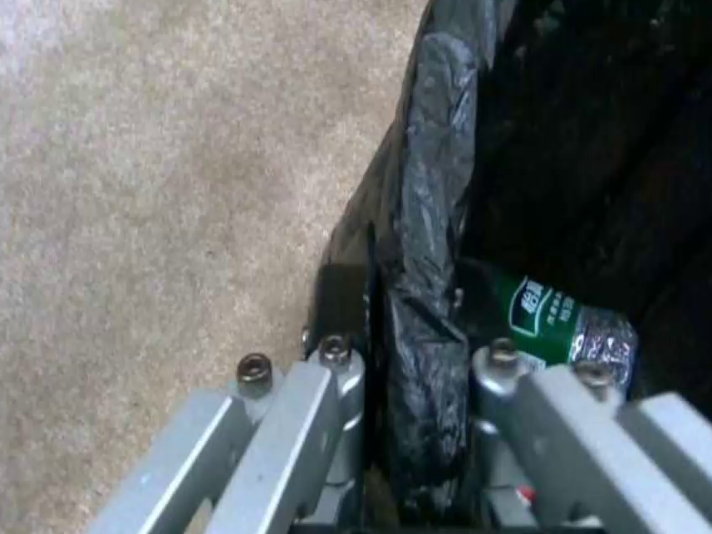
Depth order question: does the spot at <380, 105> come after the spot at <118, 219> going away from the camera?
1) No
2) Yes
2

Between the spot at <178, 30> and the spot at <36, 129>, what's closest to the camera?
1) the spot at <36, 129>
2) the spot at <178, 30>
1

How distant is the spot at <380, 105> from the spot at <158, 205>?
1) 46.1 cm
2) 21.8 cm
2

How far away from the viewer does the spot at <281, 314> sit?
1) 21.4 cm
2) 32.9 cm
2

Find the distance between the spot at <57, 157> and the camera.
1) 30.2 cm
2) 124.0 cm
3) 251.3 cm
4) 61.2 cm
1

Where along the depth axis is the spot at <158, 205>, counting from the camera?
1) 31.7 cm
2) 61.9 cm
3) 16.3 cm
1

